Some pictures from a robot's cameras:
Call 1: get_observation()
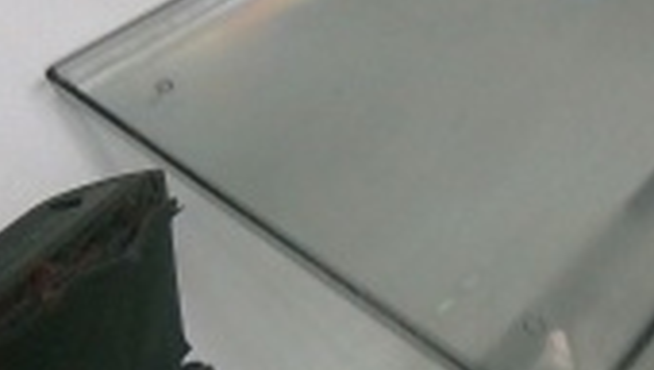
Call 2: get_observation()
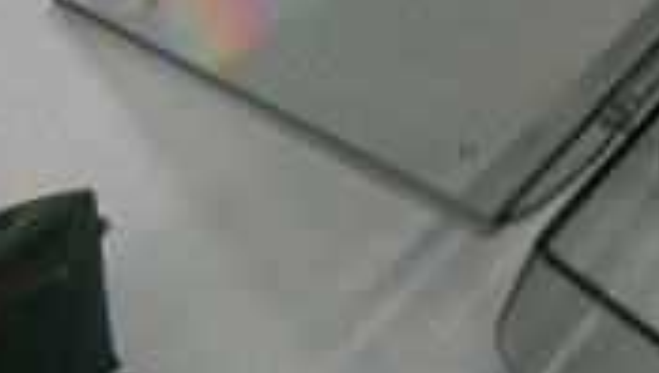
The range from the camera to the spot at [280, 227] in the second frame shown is seventeen centimetres.
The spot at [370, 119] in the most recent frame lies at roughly nineteen centimetres from the camera.
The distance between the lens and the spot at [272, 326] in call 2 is sixteen centimetres.
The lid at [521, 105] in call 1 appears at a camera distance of nineteen centimetres.
